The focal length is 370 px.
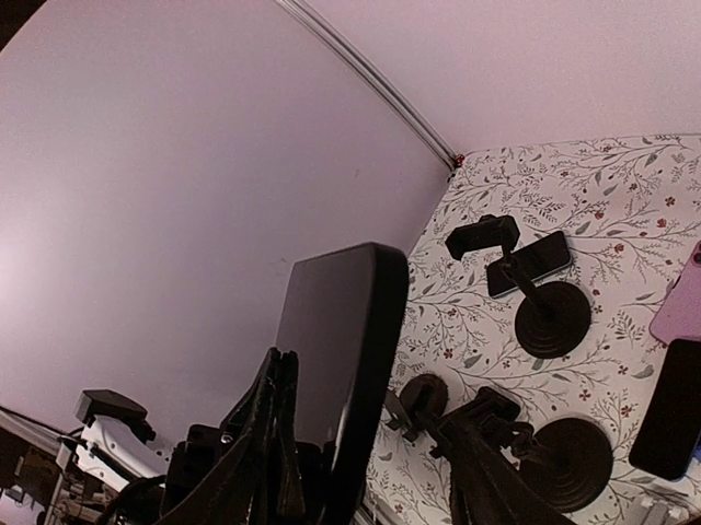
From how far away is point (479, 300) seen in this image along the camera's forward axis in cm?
57.9

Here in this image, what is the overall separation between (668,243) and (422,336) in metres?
0.423

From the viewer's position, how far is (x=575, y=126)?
564mm

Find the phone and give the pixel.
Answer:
[340,350]

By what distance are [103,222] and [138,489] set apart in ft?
1.707

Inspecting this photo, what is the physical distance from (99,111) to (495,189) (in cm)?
76.8

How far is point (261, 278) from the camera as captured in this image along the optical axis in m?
0.722

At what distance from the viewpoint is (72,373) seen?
1.813ft

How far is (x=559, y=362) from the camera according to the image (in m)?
0.416

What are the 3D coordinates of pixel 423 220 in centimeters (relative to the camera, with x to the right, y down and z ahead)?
(17.3, -9.7, 89.7)

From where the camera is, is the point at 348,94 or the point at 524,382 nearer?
the point at 524,382

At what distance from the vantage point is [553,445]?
0.345m

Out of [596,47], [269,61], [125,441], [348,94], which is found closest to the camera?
[125,441]

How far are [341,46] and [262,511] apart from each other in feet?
2.697

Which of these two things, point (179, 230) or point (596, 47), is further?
point (179, 230)

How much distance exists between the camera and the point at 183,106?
603 mm

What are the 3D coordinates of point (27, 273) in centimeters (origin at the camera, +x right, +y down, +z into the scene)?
(-58.5, 2.5, 49.7)

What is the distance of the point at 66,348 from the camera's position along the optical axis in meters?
0.544
